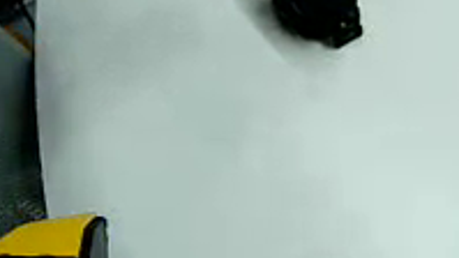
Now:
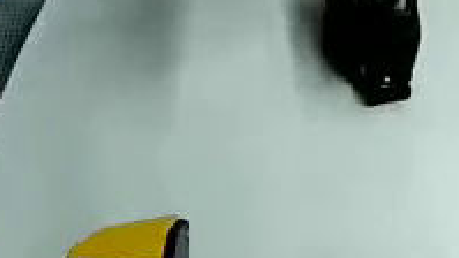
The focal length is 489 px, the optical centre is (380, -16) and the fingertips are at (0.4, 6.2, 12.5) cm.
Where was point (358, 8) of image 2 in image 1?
out of view
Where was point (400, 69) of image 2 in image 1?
[351, 14]
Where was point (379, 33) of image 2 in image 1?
out of view
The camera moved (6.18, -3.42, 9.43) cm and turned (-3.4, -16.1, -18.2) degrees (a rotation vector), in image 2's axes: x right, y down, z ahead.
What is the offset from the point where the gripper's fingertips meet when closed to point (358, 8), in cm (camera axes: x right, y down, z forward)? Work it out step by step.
In image 1: out of view, so can't triangulate
Estimated depth ≈ 23.3 cm
Right of the camera = (x − centre x) × depth ÷ focal length = (358 − 380) × 23.3 ÷ 489 = -1.0 cm
Down from the camera = (y − centre y) × depth ÷ focal length = (8 − (-16)) × 23.3 ÷ 489 = 1.1 cm
From the fingertips = (right, down, depth) − fingertips = (-1.0, 1.1, 23.3) − (0.4, 6.2, 12.5) = (-1.4, -5.1, 10.8) cm
If I closed now, would that point be between the fingertips? no
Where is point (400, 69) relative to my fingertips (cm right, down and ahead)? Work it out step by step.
In image 1: (351, 14)
Lens distortion: small
Without the rotation = (351, 14) rotated by (3.4, 16.1, 18.2) degrees = (484, -3)
Shift in x = 484 − 400 = 84 px
Pixels from centre = 484 − 380 = 104 px
Depth = (focal length × move right − pixels from centre × move ahead) ÷ shift = (489 × 6.18 − 104 × 9.43) ÷ 84 = (3022.02 − 980.72) ÷ 84 = 2041.3 ÷ 84 = 24.3 cm
Right of the camera = (x − centre x) × depth ÷ focal length = (400 − 380) × 24.3 ÷ 489 = 1.0 cm
Down from the camera = (y − centre y) × depth ÷ focal length = (69 − (-16)) × 24.3 ÷ 489 = 4.2 cm
From the fingertips = (right, down, depth) − fingertips = (1.0, 4.2, 24.3) − (0.4, 6.2, 12.5) = (0.6, -2.0, 11.8) cm
If I closed now, would that point be between the fingertips? no
